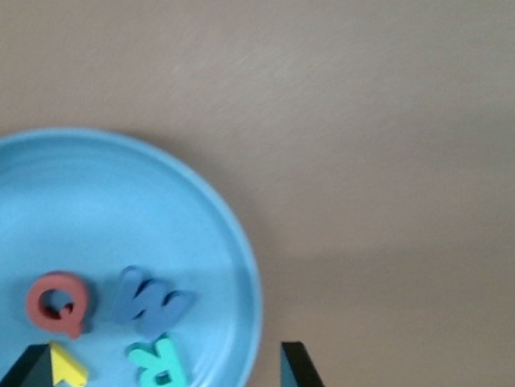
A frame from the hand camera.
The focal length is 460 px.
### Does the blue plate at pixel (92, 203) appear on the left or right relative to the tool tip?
Left.

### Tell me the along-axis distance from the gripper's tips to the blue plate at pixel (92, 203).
Approx. 0.087 metres.

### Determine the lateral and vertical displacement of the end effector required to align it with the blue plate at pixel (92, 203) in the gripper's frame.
Left by 0.044 metres; up by 0.041 metres.

